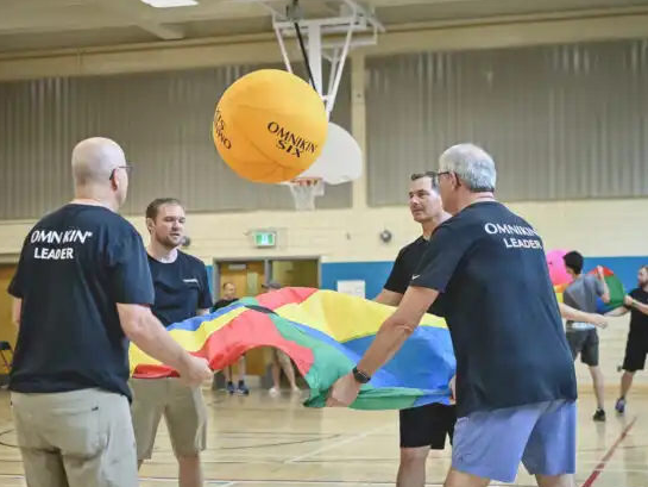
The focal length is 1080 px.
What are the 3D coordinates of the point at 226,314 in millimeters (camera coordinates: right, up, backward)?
(-506, -370, -5601)

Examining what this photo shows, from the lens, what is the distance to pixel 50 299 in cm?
395

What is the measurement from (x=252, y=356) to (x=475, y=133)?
6031 mm

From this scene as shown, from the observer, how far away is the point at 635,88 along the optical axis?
762 inches

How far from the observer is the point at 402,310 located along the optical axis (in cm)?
411

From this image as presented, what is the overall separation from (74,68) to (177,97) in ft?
8.01

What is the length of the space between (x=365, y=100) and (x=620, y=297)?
7857 millimetres

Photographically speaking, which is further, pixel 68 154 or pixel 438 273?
pixel 68 154

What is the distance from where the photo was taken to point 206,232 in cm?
2137

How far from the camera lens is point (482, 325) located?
13.5ft

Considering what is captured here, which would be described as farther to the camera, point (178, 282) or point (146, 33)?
point (146, 33)

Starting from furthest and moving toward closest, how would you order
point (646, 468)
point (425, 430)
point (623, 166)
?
point (623, 166) > point (646, 468) > point (425, 430)

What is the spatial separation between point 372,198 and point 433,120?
1819 mm

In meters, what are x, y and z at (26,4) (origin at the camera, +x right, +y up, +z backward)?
(-5.13, 4.12, -18.85)

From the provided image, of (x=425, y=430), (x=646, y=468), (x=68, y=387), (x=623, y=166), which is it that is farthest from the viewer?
(x=623, y=166)

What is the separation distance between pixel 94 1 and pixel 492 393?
15998 mm

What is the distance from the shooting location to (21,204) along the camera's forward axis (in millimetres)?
22366

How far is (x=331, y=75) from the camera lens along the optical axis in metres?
20.1

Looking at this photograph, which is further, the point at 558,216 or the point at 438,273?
the point at 558,216

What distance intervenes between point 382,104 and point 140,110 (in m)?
4.94

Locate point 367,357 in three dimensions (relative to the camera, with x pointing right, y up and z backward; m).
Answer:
(0.17, -0.45, -4.30)

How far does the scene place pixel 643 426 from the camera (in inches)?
511

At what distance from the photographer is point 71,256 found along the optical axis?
3.93m
